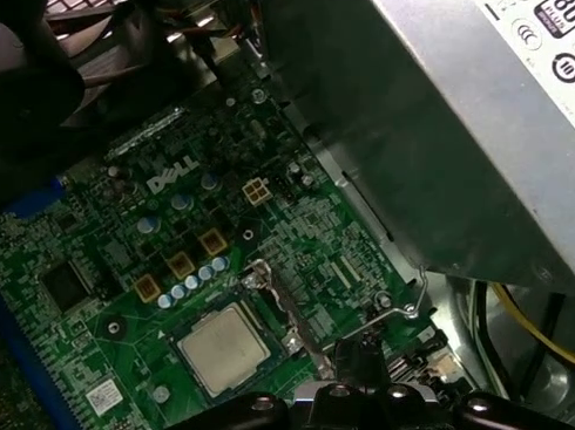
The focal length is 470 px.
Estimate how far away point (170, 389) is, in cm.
21.4
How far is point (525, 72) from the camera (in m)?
0.098
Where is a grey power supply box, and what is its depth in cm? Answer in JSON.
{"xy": [492, 49], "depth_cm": 9.9}
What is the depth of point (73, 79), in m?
0.136
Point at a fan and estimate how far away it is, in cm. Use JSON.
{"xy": [54, 82], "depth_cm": 13.1}
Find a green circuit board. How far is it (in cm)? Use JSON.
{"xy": [216, 178], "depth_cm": 22.7}
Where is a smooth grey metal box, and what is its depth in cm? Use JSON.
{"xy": [383, 52], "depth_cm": 10.9}
